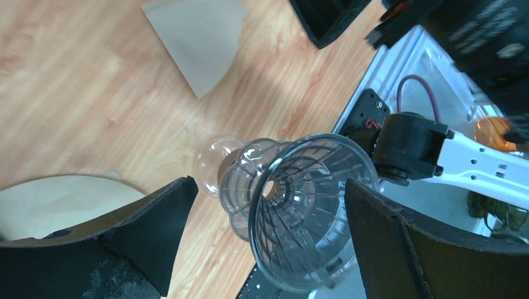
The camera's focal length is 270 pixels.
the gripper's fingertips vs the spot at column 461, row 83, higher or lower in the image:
Lower.
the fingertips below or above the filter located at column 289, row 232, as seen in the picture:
Above.
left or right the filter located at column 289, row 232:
Right.
